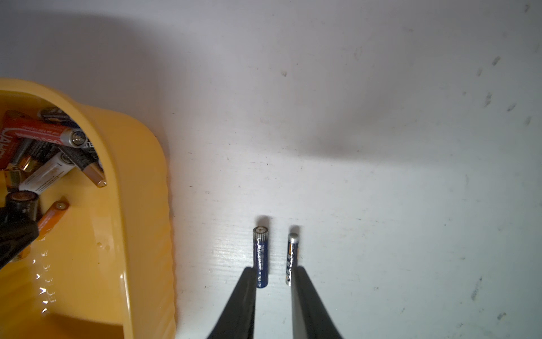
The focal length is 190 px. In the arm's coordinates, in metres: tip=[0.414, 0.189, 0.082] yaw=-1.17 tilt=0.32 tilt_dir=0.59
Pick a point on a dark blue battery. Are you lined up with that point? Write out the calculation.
Dark blue battery: pixel (260, 232)
Going straight down, the gripper lands at: (276, 219)
Error right in the image: about -0.013 m
Error up in the image: about -0.007 m
Image right, in the arm's axes = (cos(yaw), sin(yaw)) = (cos(-1.17), sin(-1.17)) = (0.390, -0.921)
Image up, in the arm's axes = (-sin(yaw), cos(yaw)) = (0.921, 0.390)
Move = error right * image right + error up * image up = -0.013 * (0.390, -0.921) + (-0.007) * (0.921, 0.390) = (-0.012, 0.009) m
New position = tip + move = (0.414, 0.189) + (-0.012, 0.009) = (0.402, 0.198) m
Distance to move = sqrt((-0.012)^2 + 0.009^2) = 0.015 m
Lined up (within 0.02 m)? 0.015 < 0.02, so yes
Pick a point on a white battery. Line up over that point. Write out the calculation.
White battery: pixel (55, 168)
Going straight down, the gripper lands at: (276, 219)
Error right in the image: about -0.178 m
Error up in the image: about 0.041 m
Image right, in the arm's axes = (cos(yaw), sin(yaw)) = (cos(-1.17), sin(-1.17)) = (0.390, -0.921)
Image up, in the arm's axes = (-sin(yaw), cos(yaw)) = (0.921, 0.390)
Move = error right * image right + error up * image up = -0.178 * (0.390, -0.921) + 0.041 * (0.921, 0.390) = (-0.032, 0.180) m
New position = tip + move = (0.414, 0.189) + (-0.032, 0.180) = (0.382, 0.369) m
Distance to move = sqrt((-0.032)^2 + 0.180^2) = 0.183 m
Lined up to begin with (within 0.02 m)? 0.183 >= 0.02, so no
